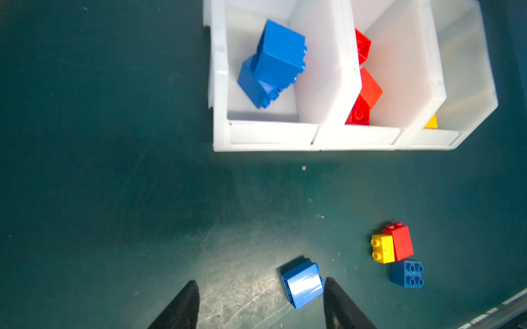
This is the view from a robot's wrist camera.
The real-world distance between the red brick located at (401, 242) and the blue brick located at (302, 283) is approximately 155 mm.
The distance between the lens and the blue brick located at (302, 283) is 200 mm.
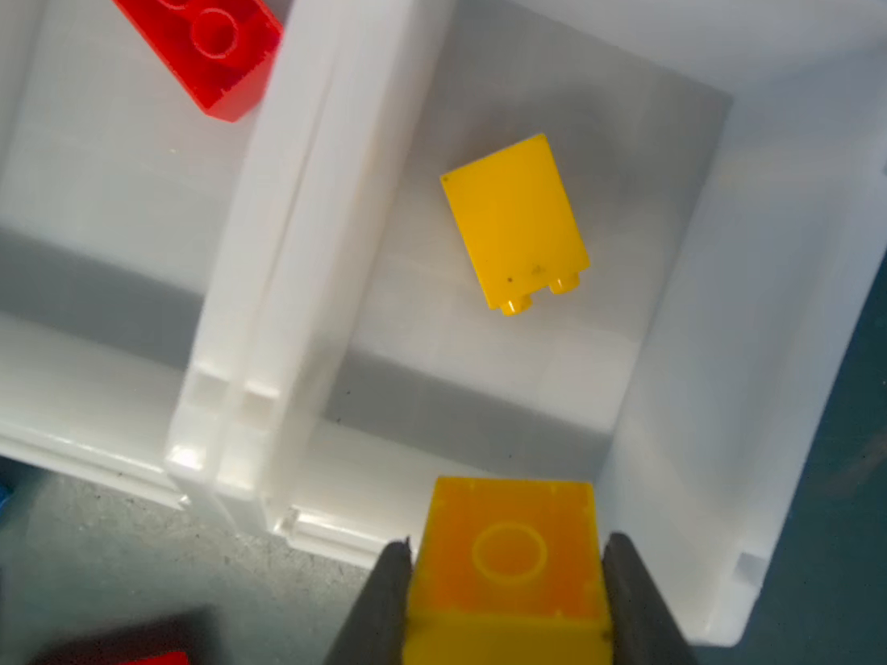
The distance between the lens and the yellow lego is 158 mm.
